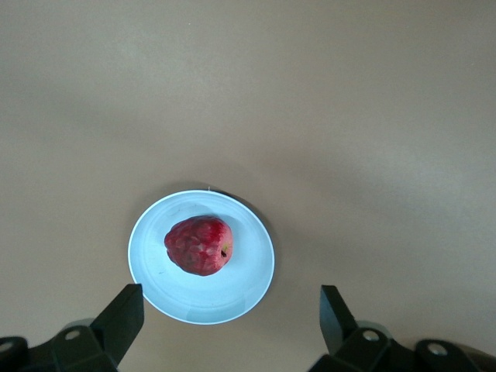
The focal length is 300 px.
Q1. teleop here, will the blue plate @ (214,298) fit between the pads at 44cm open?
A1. Yes

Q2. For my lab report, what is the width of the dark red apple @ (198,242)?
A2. The physical width of the dark red apple @ (198,242) comes out to 8.1cm.

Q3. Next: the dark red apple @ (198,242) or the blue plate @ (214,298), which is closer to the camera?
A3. For the dark red apple @ (198,242) versus the blue plate @ (214,298), closer to the camera is the dark red apple.

